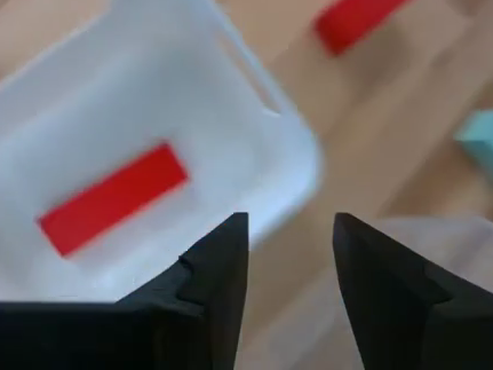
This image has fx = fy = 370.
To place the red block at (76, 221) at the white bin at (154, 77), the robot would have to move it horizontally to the right in the image.
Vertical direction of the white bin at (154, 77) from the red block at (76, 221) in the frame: up
